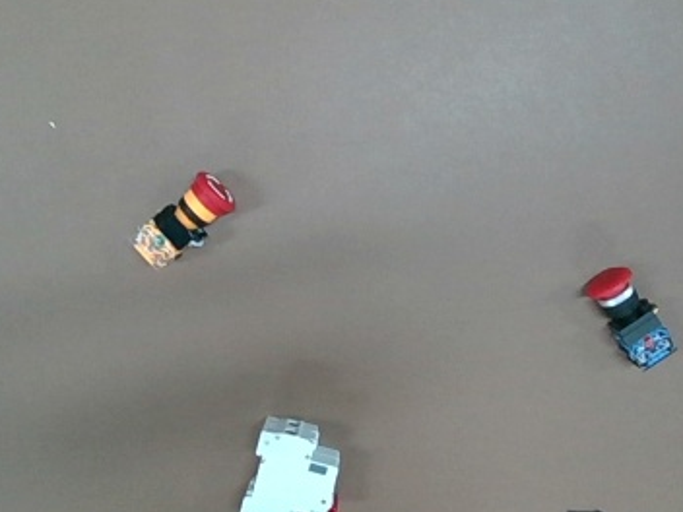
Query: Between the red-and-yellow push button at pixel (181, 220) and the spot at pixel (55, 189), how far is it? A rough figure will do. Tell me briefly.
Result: Close to 11 centimeters.
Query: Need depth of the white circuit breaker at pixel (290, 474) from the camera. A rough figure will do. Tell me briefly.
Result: Roughly 59 centimeters from the viewpoint.
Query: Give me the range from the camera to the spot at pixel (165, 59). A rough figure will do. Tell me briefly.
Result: Roughly 58 centimeters.
